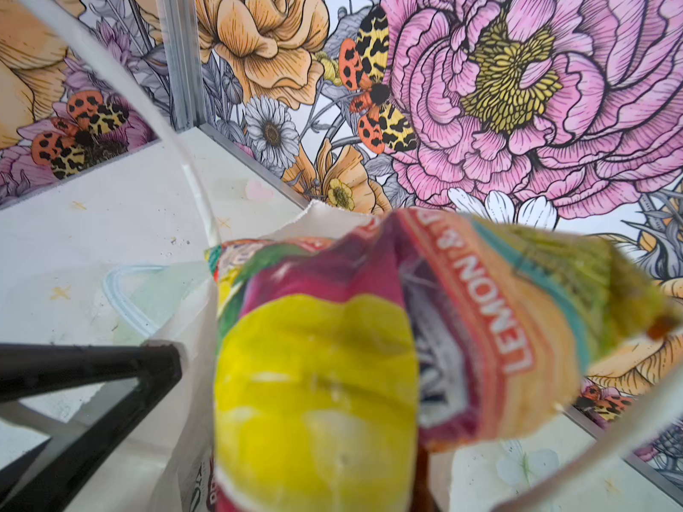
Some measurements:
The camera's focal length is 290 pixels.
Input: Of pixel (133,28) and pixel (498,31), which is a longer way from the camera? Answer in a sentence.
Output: Out of pixel (133,28) and pixel (498,31), the one further from the camera is pixel (133,28).
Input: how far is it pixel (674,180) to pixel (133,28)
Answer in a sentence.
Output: The estimated distance from pixel (133,28) to pixel (674,180) is 70.8 cm.
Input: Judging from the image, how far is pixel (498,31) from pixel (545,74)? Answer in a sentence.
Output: The distance from pixel (498,31) to pixel (545,74) is 6.1 cm.
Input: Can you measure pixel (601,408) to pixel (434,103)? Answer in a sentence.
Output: A straight line from pixel (601,408) to pixel (434,103) would be 52.4 cm long.
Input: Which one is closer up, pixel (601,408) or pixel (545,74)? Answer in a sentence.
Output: Between pixel (545,74) and pixel (601,408), the nearer to the camera turns out to be pixel (545,74).
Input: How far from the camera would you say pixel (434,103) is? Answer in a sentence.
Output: The camera sees pixel (434,103) at a depth of 36.0 cm.
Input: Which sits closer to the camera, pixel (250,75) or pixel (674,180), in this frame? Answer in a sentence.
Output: Between pixel (674,180) and pixel (250,75), the nearer to the camera turns out to be pixel (674,180).
